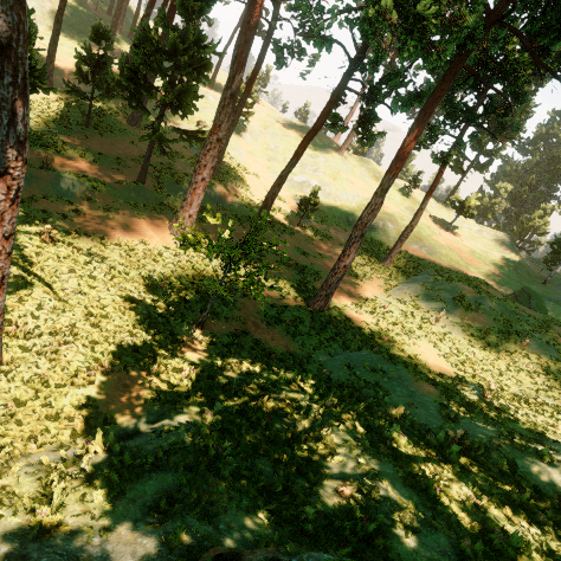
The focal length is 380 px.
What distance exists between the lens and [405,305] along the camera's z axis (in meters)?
25.3

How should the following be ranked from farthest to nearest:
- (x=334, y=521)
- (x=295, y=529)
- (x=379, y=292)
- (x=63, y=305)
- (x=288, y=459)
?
(x=379, y=292)
(x=63, y=305)
(x=288, y=459)
(x=334, y=521)
(x=295, y=529)

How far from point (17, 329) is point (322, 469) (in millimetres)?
9614

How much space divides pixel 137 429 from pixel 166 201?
56.9 feet

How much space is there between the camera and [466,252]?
149 feet

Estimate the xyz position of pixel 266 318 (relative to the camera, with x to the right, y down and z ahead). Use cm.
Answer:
(-71, 192, 1817)

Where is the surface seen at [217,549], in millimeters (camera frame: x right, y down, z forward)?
(-844, 3587, 4690)

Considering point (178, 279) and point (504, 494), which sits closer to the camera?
point (504, 494)

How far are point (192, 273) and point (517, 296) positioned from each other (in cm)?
2851

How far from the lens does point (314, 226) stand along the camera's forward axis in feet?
115

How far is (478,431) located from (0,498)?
1278cm

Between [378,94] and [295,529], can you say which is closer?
[295,529]

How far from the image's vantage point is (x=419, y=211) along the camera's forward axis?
30.7m

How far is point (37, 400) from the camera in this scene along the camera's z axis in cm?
921

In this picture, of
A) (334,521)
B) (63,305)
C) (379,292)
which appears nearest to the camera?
(334,521)

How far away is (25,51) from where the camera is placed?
6531 millimetres

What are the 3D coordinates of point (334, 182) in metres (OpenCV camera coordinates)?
(5.92, -10.85, 44.76)

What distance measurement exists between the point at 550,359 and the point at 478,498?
18.4 meters

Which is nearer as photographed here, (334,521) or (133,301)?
(334,521)

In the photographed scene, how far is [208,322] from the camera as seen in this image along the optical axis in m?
16.0

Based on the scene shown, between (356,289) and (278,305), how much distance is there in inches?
348

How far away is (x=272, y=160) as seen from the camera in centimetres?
4437

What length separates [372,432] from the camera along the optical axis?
412 inches
